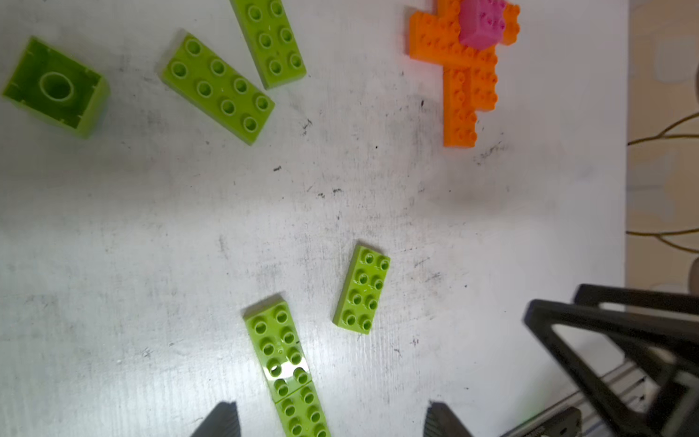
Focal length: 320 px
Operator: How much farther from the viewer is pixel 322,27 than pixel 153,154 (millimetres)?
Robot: 57
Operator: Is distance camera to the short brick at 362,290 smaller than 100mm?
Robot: no
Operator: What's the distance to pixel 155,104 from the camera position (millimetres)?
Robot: 190
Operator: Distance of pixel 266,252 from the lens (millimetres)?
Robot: 223
